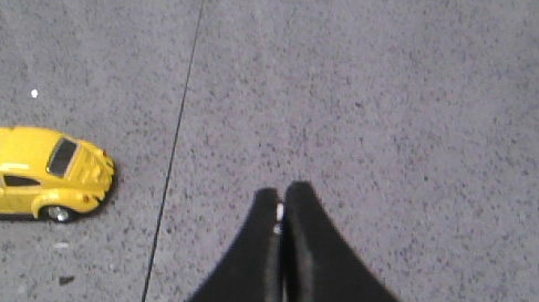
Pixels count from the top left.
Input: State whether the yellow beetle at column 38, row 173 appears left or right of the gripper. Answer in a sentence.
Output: In the photo, the yellow beetle at column 38, row 173 is found to the left of the gripper.
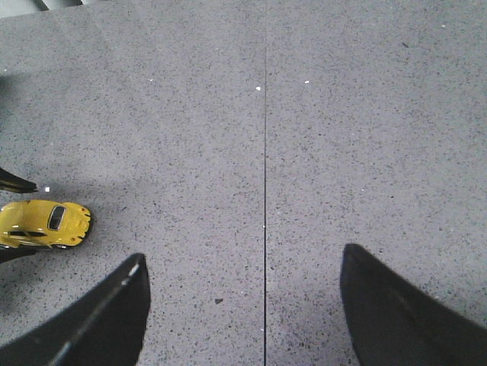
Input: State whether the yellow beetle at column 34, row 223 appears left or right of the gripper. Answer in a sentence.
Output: In the photo, the yellow beetle at column 34, row 223 is found to the left of the gripper.
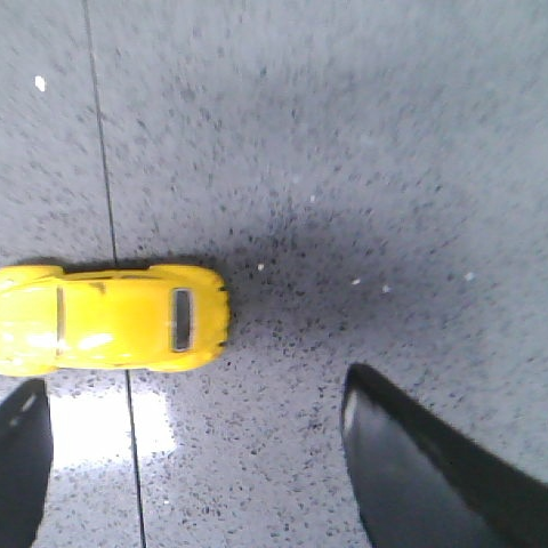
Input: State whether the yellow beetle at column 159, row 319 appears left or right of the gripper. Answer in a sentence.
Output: In the photo, the yellow beetle at column 159, row 319 is found to the left of the gripper.
